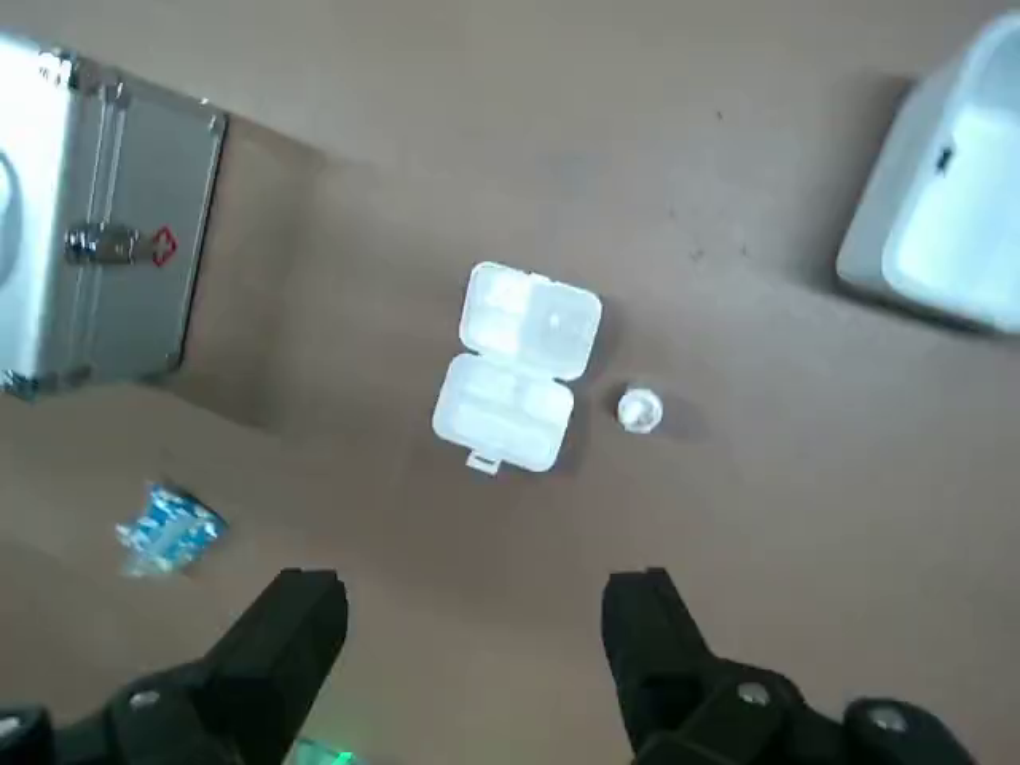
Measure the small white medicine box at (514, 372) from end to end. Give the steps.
Physical span ~ 16.4 cm
Edge pixels: (488, 472), (541, 276)
Span in the image = sqrt((541 - 488)**2 + (472 - 276)**2) = 203 px
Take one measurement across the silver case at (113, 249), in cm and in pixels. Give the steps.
Physical span ~ 24.1 cm
Edge pixels: (113, 69), (113, 380)
Span in the image = 380 - 69 = 311 px
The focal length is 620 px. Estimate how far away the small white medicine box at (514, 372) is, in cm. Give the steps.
Distance from the camera = focal length * physical span / span in the image = 620 * 16.4 / 203 = 50.1 cm
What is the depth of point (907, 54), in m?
0.424
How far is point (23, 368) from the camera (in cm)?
44.7
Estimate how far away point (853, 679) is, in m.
0.511
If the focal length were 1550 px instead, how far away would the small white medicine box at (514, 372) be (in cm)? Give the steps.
Distance from the camera = focal length * physical span / span in the image = 1550 * 16.4 / 203 = 125.2 cm
